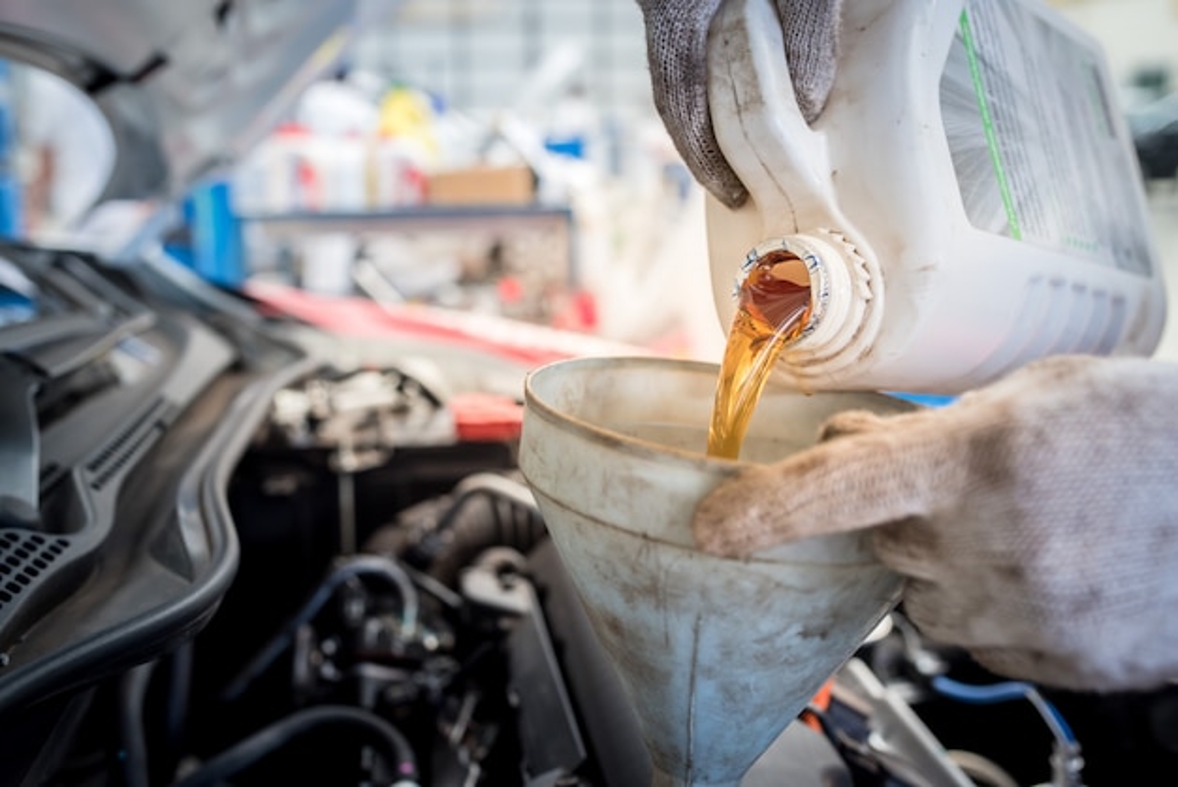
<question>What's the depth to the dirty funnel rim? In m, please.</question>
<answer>0.43 m.</answer>
